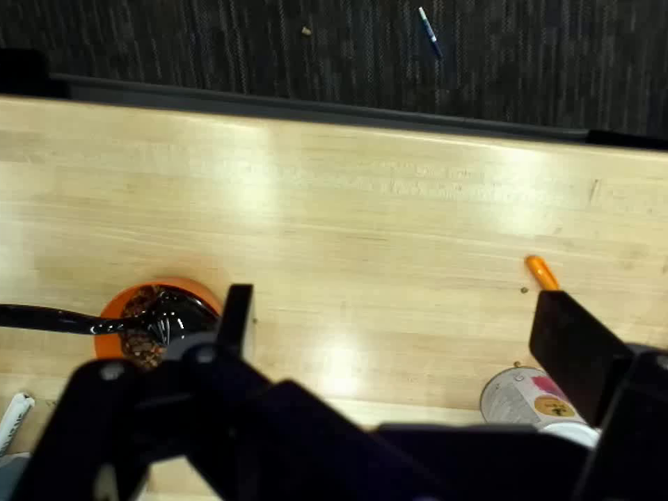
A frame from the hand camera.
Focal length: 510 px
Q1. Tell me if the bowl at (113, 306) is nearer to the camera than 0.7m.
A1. yep

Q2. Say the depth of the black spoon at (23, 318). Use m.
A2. 0.414m

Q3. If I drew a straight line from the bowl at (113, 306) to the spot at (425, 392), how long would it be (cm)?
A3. 30.4cm

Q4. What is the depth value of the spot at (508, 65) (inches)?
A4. 51.0in

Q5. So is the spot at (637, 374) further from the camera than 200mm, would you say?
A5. nope

